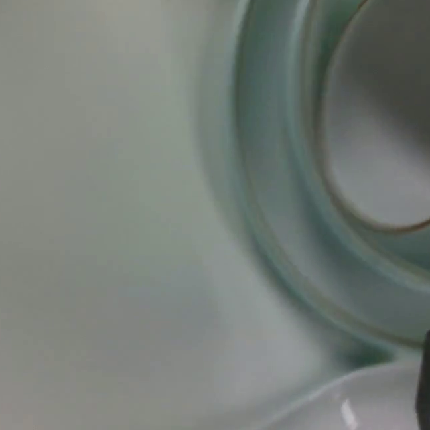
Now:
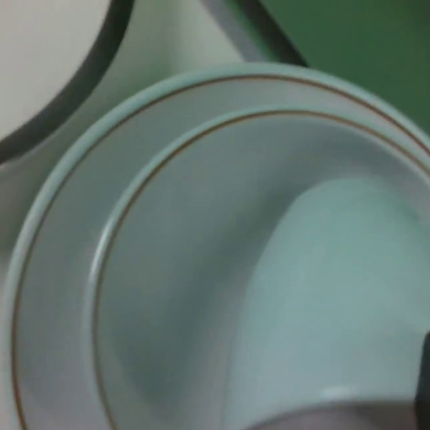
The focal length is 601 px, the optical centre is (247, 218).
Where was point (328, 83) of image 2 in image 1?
out of view
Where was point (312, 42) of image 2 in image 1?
out of view
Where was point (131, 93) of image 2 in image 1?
out of view
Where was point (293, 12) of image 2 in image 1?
out of view
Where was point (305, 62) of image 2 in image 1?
out of view
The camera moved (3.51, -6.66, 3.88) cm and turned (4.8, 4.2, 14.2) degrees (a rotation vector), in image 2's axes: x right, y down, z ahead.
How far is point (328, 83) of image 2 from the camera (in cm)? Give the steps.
Same point in image 1: out of view, so can't triangulate
Depth by eye ≈ 22.8 cm
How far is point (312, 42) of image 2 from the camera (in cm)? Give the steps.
Same point in image 1: out of view, so can't triangulate
Depth by eye ≈ 25.3 cm
